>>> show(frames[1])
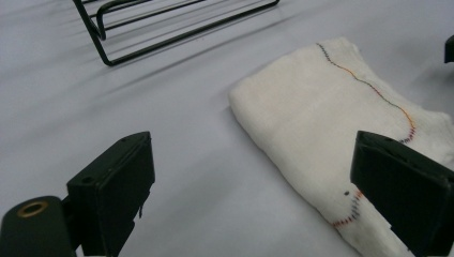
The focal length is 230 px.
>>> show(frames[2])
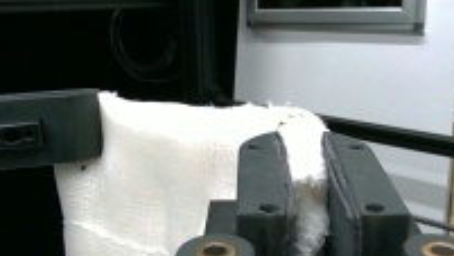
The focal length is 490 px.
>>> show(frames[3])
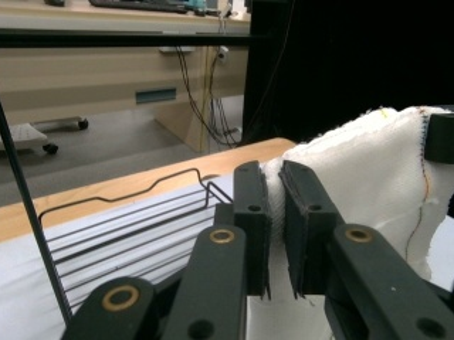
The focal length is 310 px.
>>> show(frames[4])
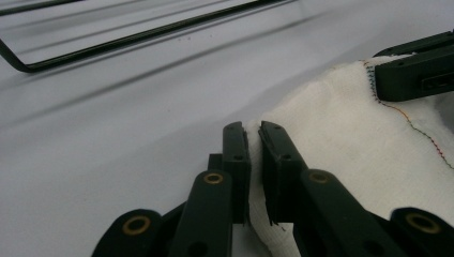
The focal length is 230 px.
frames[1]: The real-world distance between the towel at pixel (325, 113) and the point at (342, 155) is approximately 1.4 in.
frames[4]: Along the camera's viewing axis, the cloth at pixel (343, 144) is 3.8 in out.
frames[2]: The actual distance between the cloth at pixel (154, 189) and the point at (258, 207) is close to 4.0 in.
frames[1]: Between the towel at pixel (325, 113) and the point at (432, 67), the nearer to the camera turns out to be the towel at pixel (325, 113).
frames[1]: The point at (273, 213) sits 5.7 in from the camera.
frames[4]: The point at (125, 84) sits 4.8 in from the camera.
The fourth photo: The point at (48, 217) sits 3.6 in from the camera.
